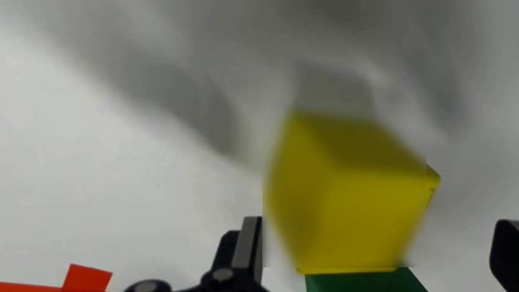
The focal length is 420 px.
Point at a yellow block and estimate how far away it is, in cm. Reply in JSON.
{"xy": [351, 186], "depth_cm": 15.0}
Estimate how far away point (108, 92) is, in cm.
15.4
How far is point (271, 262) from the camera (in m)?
0.226
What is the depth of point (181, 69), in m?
0.159
